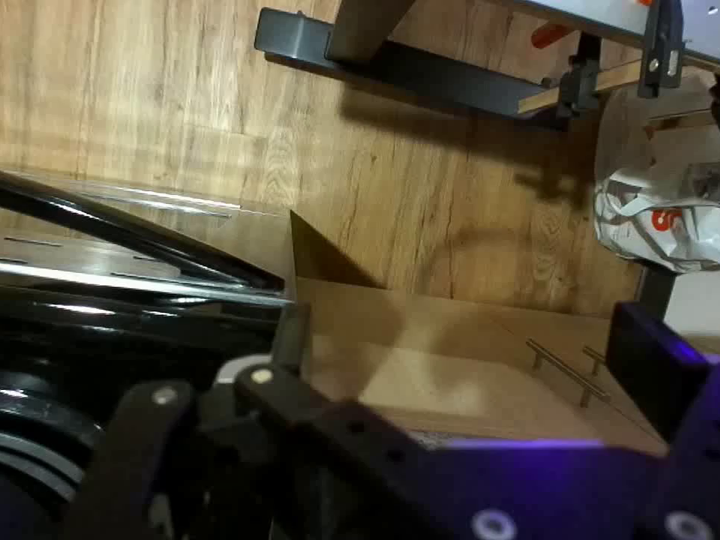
Let me know whether the surface at 353,259 is farther from the camera than 300 centimetres. Return a boolean.
=> false
Estimate the distance that separates the surface at 184,201 and the surface at 383,277. Answer in cm. Roughly is fine. Say it as you would aloud.
=> forty-seven centimetres
The surface at 421,499 or the surface at 383,277, farther from camera?
=> the surface at 383,277
How far are the surface at 16,49 and the surface at 420,64 from each other (cm)? Roughly is fine. Say it as you would aloud.
=> seventy-nine centimetres
